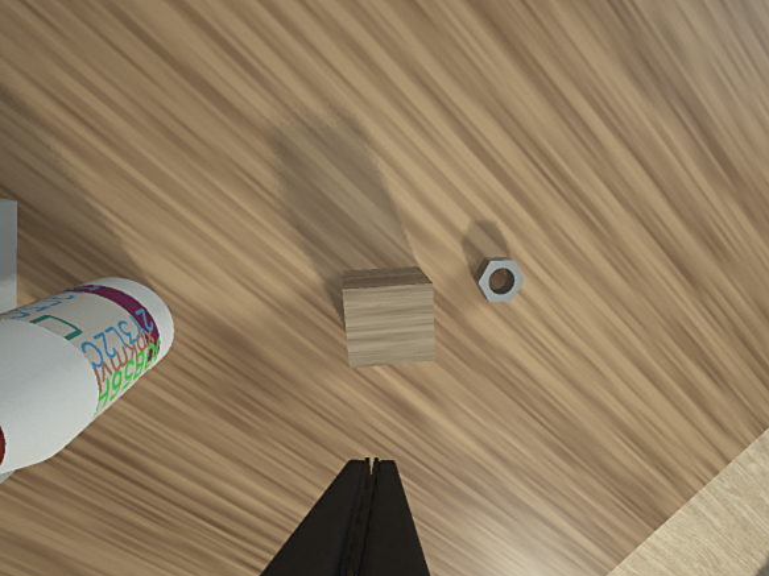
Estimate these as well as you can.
Q: How far apart sideways are the gripper tips and the bottle at (73,363), and in what direction? (in m) Round it.
A: 0.09 meters left
Q: Teleop check — nudging the hand 0.033 meters forward, would it still be short of the block at (388,316)?
A: Yes
Q: Please check if the fingers are aligned to the nut at (508,285) within 0.03 meters.
A: No
Q: Could you tell me how far to the left or right the point at (467,77) is from the fingers? (in m) Round it.
A: 0.03 meters right
Q: The block at (388,316): does the gripper go up or down in its camera picture to point straight at it?
A: Up
